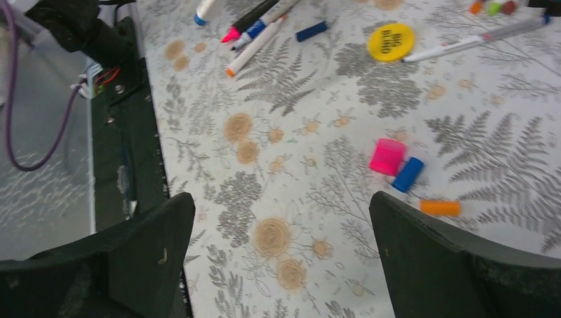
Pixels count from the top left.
**Could you estimate how far the surface at [276, 208] is from the camera in cm? Roughly is fine.**
Around 33 centimeters.

**I wonder if the surface at [133, 74] is further away from the camera than the surface at [40, 46]. True or false?**
False.

**Work out how far the surface at [197, 232] is from the camera's viewpoint. Report lengths in cm. Roughly is fine.**
Around 35 centimeters.

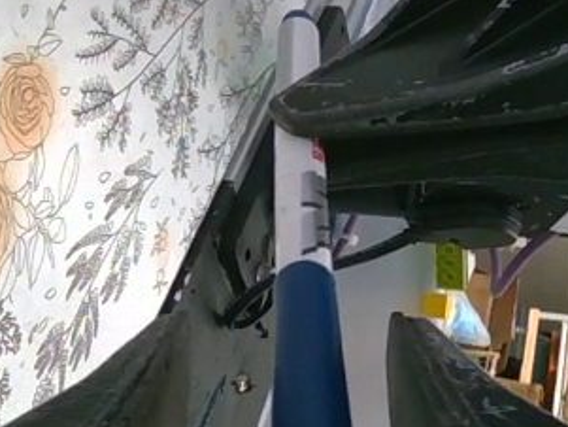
**Could you estimate how far the surface at [108, 352] is from the camera in cm? Roughly is fine.**
Around 30 centimeters.

**I wonder if the surface at [65, 227] is further away from the camera than the surface at [438, 352]. True or false?**
True.

**Work out how far the surface at [93, 42] is from the camera's viewpoint. Report lengths in cm. Roughly is fine.**
Around 28 centimeters.

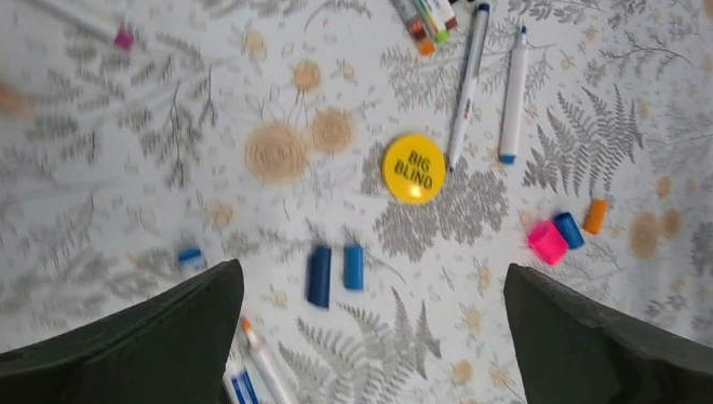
**Could you estimate how far the surface at [518, 93] is from the camera in cm? Roughly is fine.**
Around 37 centimeters.

**I wonder if the surface at [588, 178] is further away from the camera than the surface at [258, 250]. True or false?**
True.

**Work out how far the surface at [551, 115] is from the camera's viewpoint. Report lengths in cm. Roughly is fine.**
Around 39 centimeters.

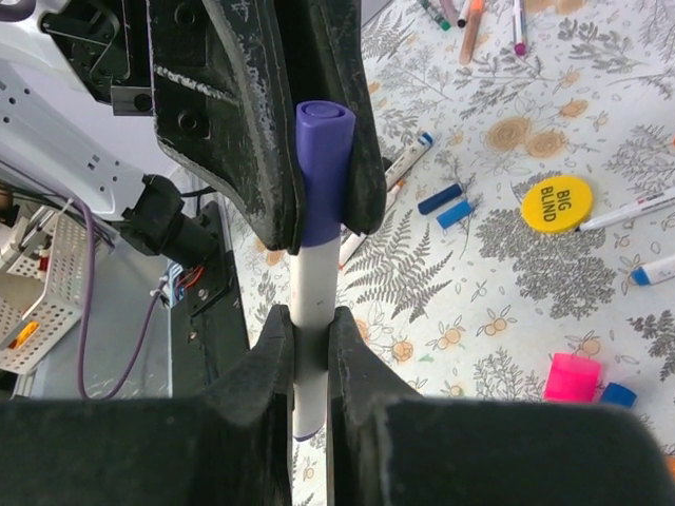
**Could you estimate how far the surface at [271, 393] is from the camera in cm? Roughly is fine.**
Around 8 centimeters.

**I wonder if the surface at [516, 24] is further away from the camera than the surface at [168, 91]. True or false?**
True.

**Work out how far the surface at [209, 365] is from the camera's viewpoint. Report lengths in cm. Roughly is fine.**
Around 52 centimeters.

